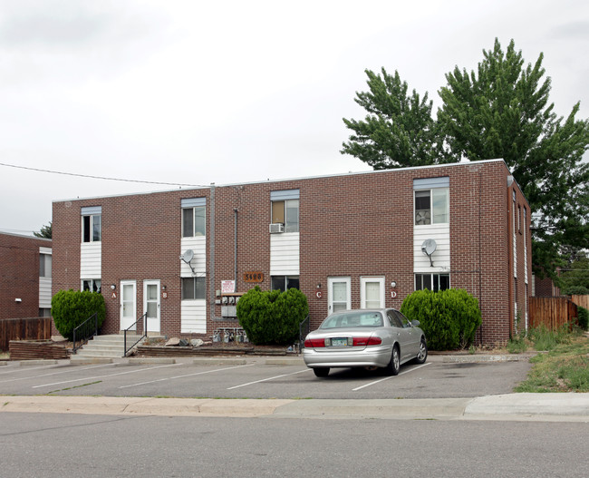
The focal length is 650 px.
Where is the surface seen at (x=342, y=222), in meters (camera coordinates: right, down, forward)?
(1.72, -0.58, 22.89)

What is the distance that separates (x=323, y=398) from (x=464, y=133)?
24.6m

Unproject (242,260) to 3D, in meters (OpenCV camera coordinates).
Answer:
(-1.98, 0.83, 24.58)

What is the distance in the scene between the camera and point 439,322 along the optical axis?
1969 cm

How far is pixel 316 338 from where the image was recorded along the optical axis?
1363 cm

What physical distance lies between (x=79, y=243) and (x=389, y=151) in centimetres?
1819

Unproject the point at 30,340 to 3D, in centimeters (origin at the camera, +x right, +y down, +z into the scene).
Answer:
(-1133, 435, 2772)

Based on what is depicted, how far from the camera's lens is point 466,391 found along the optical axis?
11266 millimetres

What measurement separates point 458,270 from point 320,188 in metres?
5.70

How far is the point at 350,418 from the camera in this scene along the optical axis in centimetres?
976

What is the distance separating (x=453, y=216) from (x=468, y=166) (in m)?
1.72

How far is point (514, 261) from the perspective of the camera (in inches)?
907

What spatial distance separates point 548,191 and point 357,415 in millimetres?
27272

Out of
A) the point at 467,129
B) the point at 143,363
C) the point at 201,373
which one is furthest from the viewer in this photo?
the point at 467,129

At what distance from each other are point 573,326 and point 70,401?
77.3 feet

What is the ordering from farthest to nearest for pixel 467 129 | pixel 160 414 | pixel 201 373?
1. pixel 467 129
2. pixel 201 373
3. pixel 160 414

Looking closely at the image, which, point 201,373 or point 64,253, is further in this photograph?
point 64,253

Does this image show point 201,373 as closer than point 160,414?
No

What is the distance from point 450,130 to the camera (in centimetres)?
3359

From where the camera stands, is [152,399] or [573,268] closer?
[152,399]

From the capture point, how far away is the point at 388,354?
44.1ft

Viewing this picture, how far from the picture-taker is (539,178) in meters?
33.6

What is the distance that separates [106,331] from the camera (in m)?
26.7
